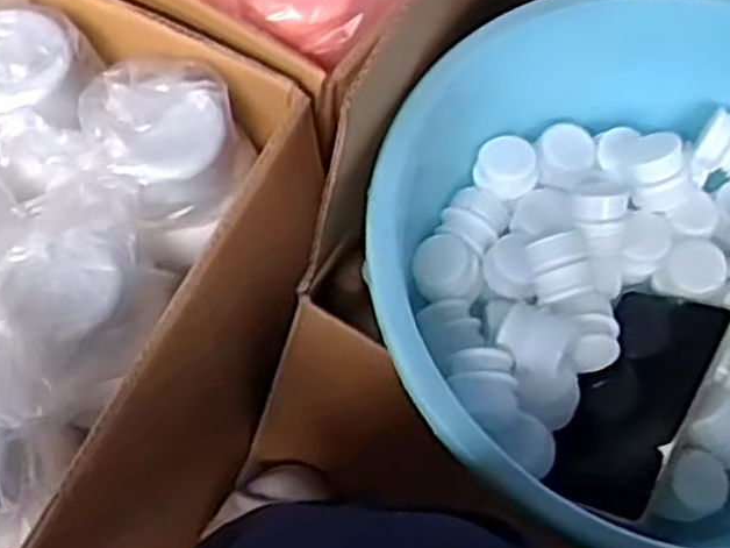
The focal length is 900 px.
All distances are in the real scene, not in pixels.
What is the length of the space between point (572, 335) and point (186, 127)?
291mm

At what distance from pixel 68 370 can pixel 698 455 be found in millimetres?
408

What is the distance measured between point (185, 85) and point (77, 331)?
193 millimetres

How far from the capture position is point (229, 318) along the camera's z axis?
0.75 metres

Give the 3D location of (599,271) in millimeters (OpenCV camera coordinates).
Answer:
(156, 0, 626)

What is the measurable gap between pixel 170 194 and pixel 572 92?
327 mm

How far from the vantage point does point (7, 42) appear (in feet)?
2.08

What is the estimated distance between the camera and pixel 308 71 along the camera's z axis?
0.64m

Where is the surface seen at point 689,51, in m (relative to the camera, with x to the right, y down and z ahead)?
(0.236, -0.161, 0.696)

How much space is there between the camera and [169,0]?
68.8cm

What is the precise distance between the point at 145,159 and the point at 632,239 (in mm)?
341

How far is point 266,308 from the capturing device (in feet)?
2.60

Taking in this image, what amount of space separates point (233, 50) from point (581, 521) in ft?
1.34

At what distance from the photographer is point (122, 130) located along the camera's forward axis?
2.034 ft

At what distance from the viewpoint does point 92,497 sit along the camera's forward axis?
53.5 cm

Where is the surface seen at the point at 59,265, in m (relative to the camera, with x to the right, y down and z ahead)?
(-0.197, -0.005, 0.569)

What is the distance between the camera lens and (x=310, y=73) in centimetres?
64.2

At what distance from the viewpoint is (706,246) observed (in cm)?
65.6
